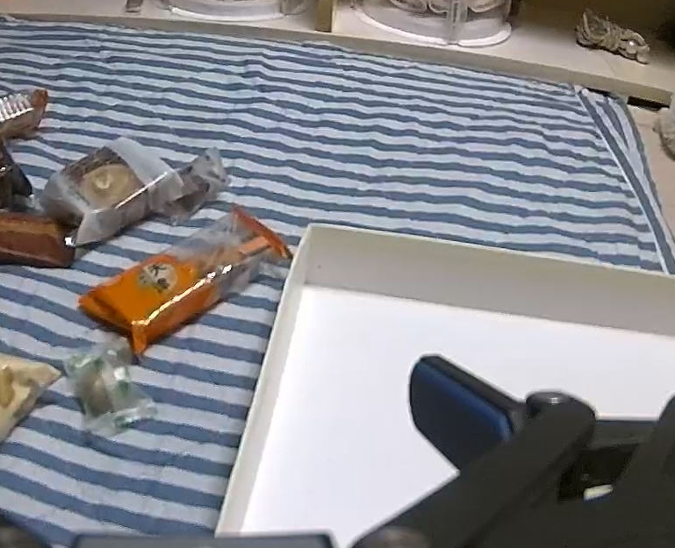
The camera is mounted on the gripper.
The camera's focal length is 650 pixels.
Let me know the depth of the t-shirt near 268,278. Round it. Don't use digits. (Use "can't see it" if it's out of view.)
can't see it
